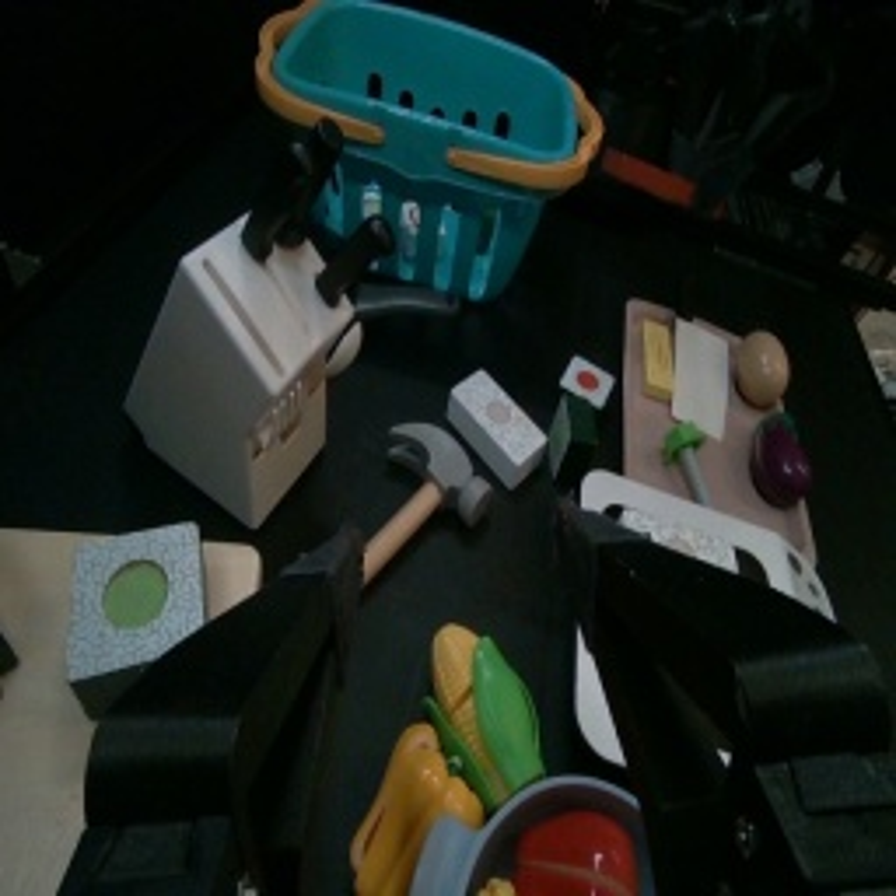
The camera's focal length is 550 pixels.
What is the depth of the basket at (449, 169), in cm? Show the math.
True size ≈ 24.2 cm
Edge pixels: (256, 82), (548, 199)
Size in the image = √((548 − 256)² + (199 − 82)²) = 315 px
Distance from the camera = focal length × true size / size in the image = 550 × 24.2 / 315 = 42.3 cm
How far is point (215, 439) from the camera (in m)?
0.320
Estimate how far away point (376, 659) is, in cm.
33.1
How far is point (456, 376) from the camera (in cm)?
48.3
